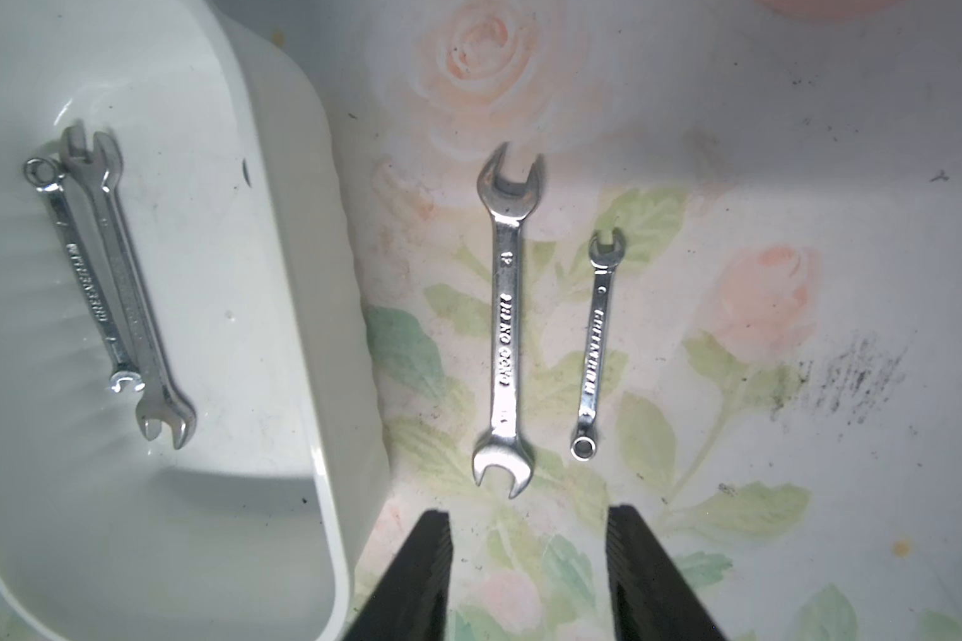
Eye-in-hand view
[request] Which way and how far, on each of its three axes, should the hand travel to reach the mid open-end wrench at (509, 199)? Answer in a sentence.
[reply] Getting the fingertips onto the mid open-end wrench at (509, 199) requires moving 0.004 meters to the left, 0.036 meters up and 0.110 meters forward.
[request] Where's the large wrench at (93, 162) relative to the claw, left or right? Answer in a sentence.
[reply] The side of the gripper that the large wrench at (93, 162) is on is the left.
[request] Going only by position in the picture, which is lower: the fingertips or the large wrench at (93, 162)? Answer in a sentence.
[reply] In the picture, the fingertips appear lower than the large wrench at (93, 162).
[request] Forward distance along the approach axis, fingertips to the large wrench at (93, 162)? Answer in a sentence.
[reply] Along the gripper's pointing direction, the large wrench at (93, 162) lies ahead of the fingertips by 0.141 meters.
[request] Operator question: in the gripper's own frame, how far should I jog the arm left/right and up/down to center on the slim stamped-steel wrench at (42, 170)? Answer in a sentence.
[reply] To line the gripper up with the slim stamped-steel wrench at (42, 170) in its own frame, it should move 0.225 meters to the left and 0.042 meters up.
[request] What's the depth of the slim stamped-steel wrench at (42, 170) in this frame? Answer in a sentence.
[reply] The slim stamped-steel wrench at (42, 170) has a depth from the camera of 0.200 meters.
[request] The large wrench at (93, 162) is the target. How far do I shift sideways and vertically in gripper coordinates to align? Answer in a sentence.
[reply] The alignment correction needed for the large wrench at (93, 162) in the gripper's frame is 0.204 meters to the left and 0.044 meters up.
